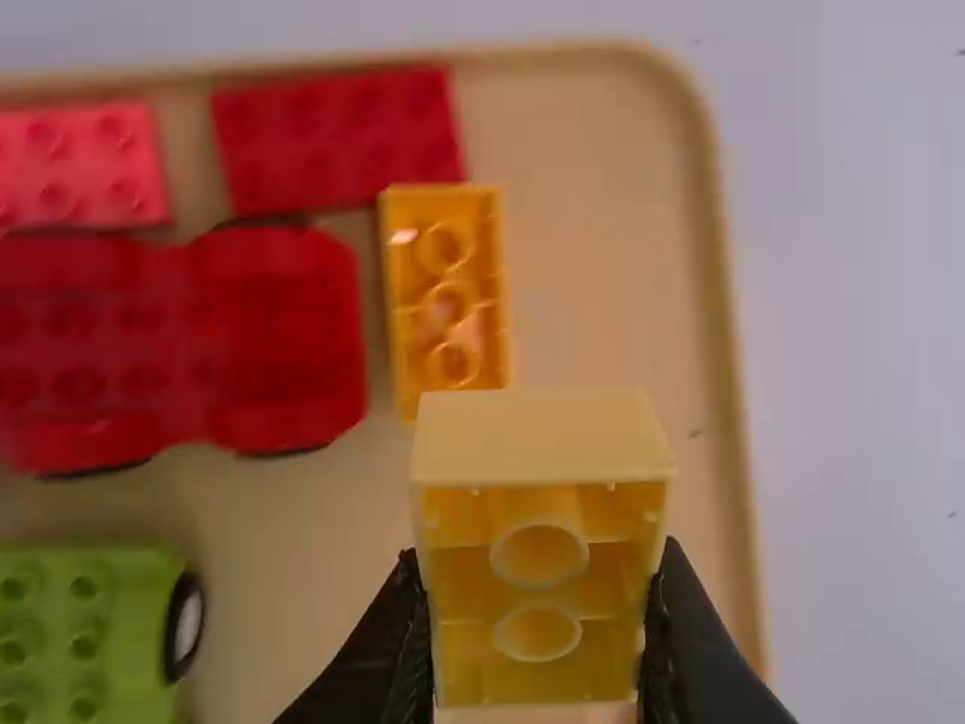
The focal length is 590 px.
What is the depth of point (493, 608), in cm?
7.7
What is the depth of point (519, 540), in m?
0.076
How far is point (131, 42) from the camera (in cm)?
16.5
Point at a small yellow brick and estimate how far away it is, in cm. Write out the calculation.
Location: (447, 302)
Edges: (386, 304), (504, 296)
Span in the image = sqrt((504 - 386)^2 + (304 - 296)^2) = 118 px
Real span ≈ 3.2 cm
Depth = focal length * real span / span in the image = 590 * 3.2 / 118 = 16.0 cm
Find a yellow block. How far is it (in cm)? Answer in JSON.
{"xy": [540, 604], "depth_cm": 7.2}
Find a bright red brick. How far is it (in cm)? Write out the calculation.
Location: (76, 166)
Edges: (81, 105), (86, 227)
Span in the image = sqrt((86 - 81)^2 + (227 - 105)^2) = 122 px
Real span ≈ 3.3 cm
Depth = focal length * real span / span in the image = 590 * 3.3 / 122 = 16.0 cm
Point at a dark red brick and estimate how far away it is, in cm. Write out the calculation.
Location: (340, 139)
Edges: (219, 156), (455, 122)
Span in the image = sqrt((455 - 219)^2 + (156 - 122)^2) = 238 px
Real span ≈ 6.3 cm
Depth = focal length * real span / span in the image = 590 * 6.3 / 238 = 15.6 cm
